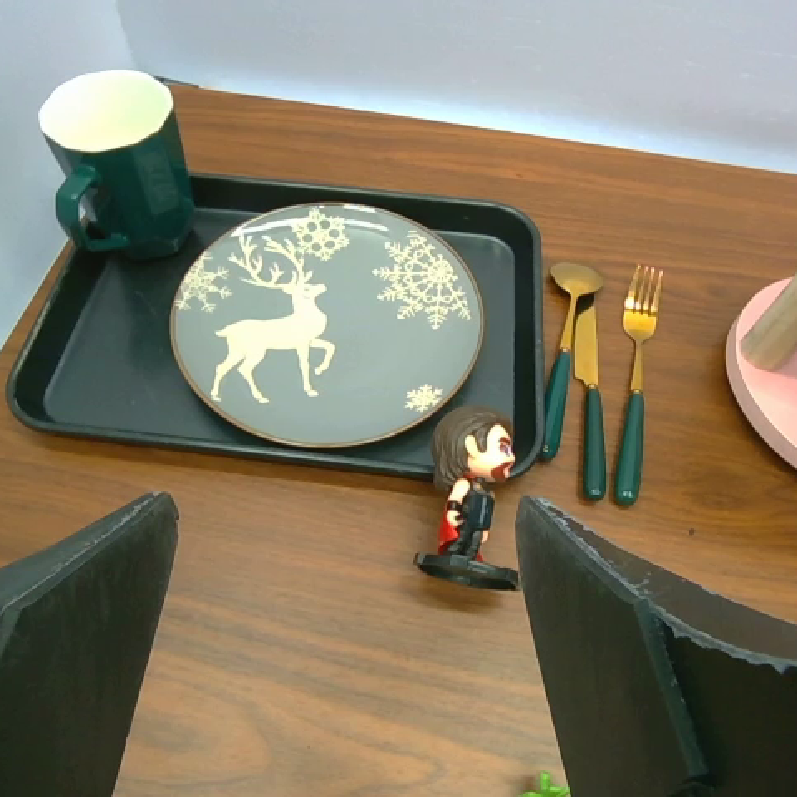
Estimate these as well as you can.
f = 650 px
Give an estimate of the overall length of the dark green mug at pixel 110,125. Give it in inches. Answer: Approximately 4.9 in.
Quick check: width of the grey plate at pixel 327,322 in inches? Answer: Approximately 8.3 in.
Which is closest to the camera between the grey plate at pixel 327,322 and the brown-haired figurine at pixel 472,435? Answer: The brown-haired figurine.
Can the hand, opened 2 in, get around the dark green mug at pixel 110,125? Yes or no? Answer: No.
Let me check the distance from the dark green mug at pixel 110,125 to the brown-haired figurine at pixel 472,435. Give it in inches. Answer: Approximately 11.8 in.
